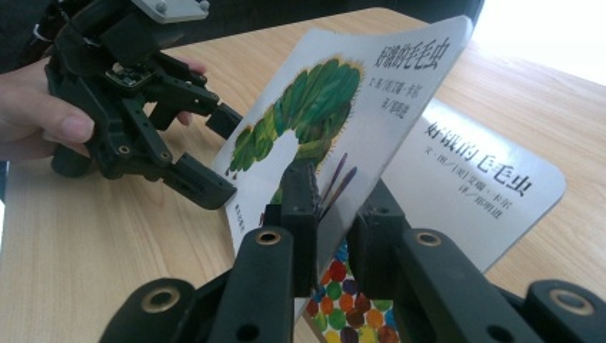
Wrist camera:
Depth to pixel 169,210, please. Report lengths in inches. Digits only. 8.9
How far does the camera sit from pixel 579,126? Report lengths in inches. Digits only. 12.1
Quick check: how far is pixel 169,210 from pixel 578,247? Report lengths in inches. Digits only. 11.1
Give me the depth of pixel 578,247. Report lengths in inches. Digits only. 8.0
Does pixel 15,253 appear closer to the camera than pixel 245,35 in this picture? Yes
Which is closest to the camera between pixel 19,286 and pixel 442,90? pixel 19,286
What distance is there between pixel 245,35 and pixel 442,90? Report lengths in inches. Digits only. 12.3
